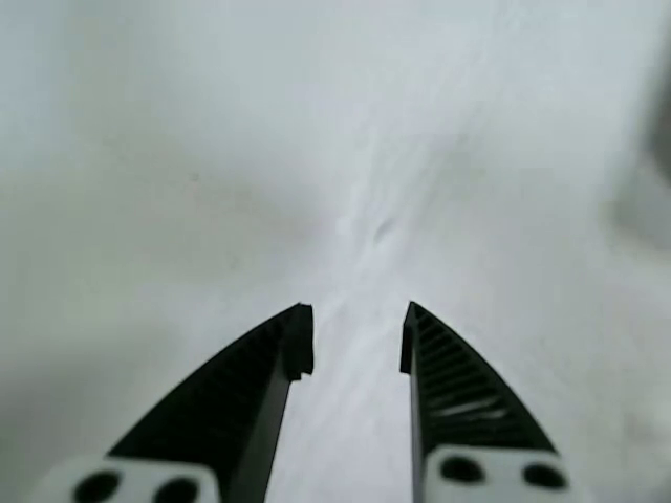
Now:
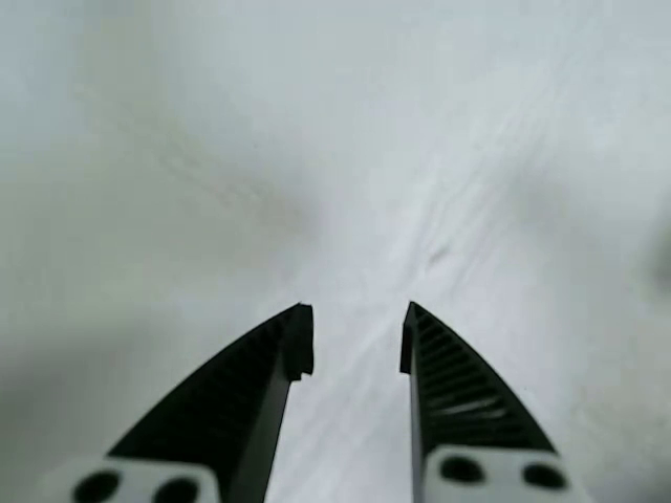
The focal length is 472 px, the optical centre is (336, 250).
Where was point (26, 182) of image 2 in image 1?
out of view
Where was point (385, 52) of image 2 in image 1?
[311, 27]
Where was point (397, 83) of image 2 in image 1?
[327, 58]
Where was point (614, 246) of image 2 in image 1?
[561, 204]
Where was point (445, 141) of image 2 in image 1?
[380, 114]
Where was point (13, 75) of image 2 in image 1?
out of view
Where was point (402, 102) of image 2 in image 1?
[332, 77]
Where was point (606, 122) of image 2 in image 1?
[544, 77]
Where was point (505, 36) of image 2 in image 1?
out of view
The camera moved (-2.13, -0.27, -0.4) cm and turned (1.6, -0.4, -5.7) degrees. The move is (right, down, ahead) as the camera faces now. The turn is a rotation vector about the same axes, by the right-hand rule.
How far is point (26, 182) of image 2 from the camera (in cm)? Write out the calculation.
Same point in image 1: out of view, so can't triangulate
Estimated depth ≈ 18.4 cm
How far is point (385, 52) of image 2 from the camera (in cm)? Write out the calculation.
Same point in image 1: (311, 27)
Lens distortion: small
Corrected for the turn = (311, 27) rotated by (-1.6, 0.4, 5.7) degrees = (336, 42)
Parallax in x = 336 − 385 = -49 px
Pixels from centre = 336 − 336 = 0 px
Depth = (focal length × move right − pixels from centre × move ahead) / parallax = (472 × (-2.13) − 0 × (-0.4)) / (-49) = (-1005.36 − 0) / (-49) = -1005.36 / (-49) = 20.5 cm
